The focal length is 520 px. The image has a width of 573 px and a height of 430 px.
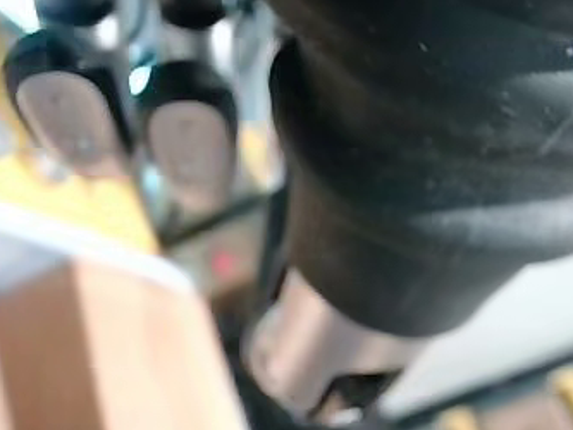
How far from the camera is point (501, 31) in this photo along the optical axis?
6.5cm

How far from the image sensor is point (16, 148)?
0.67 metres

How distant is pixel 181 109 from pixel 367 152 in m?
0.03

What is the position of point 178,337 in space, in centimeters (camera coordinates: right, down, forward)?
(-6.5, 7.3, 29.8)

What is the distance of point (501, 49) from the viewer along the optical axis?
6.6 cm

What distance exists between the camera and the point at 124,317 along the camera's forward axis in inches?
9.88

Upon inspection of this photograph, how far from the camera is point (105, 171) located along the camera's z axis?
106 millimetres

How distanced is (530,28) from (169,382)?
24.4 cm

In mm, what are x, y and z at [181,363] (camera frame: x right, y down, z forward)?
(-60, 85, 287)

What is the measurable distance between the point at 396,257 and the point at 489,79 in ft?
0.11

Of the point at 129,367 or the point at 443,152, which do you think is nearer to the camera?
the point at 443,152

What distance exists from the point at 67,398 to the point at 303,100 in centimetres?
18.2

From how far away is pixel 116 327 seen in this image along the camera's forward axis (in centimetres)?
23.9

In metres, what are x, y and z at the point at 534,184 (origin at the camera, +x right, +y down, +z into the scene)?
(0.035, -0.004, 0.080)

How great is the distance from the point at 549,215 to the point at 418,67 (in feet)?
0.11

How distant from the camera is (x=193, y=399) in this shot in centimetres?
27.9

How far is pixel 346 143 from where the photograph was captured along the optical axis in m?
0.08

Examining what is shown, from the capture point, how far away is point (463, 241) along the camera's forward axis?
0.09 meters

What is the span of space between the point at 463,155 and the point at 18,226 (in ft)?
0.70
